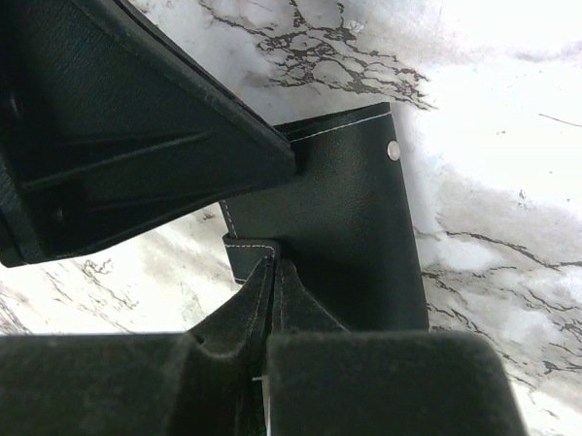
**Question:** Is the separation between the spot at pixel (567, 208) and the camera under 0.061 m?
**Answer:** No

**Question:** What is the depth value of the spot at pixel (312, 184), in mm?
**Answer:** Depth: 138 mm.

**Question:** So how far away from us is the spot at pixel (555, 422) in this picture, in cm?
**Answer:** Roughly 14.6 cm.

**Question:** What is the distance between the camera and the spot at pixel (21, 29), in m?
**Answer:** I'd estimate 0.076 m.

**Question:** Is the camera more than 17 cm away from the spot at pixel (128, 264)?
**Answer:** Yes

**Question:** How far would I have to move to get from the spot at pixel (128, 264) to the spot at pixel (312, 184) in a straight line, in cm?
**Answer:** Roughly 14.9 cm.

